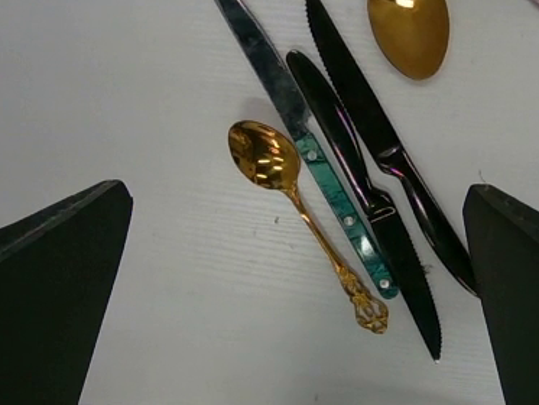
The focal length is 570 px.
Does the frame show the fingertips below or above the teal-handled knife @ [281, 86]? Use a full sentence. In the frame, the fingertips are below the teal-handled knife @ [281, 86].
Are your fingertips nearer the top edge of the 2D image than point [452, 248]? Yes.
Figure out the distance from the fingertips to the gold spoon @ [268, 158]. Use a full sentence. The gold spoon @ [268, 158] sits 18.0 centimeters from the gripper's fingertips.
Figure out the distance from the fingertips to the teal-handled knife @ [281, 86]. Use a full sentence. The teal-handled knife @ [281, 86] sits 18.8 centimeters from the gripper's fingertips.
